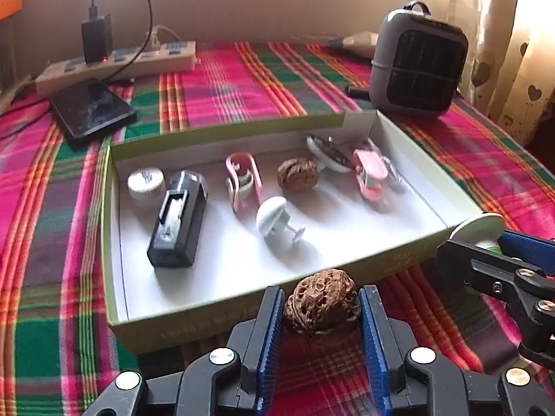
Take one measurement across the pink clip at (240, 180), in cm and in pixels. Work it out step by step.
Actual size: about 2.5 cm
Opposite edges: (226, 184), (259, 175)
Size in pixels = sqrt((259 - 226)^2 + (184 - 175)^2) = 34 px
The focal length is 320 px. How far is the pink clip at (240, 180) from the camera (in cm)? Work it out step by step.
Distance = focal length * actual size / size in pixels = 320 * 2.5 / 34 = 23.5 cm
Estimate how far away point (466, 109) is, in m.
0.473
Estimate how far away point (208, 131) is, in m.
0.227
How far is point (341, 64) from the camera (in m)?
0.499
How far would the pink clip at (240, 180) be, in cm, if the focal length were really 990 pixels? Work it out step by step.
Distance = focal length * actual size / size in pixels = 990 * 2.5 / 34 = 72.8 cm
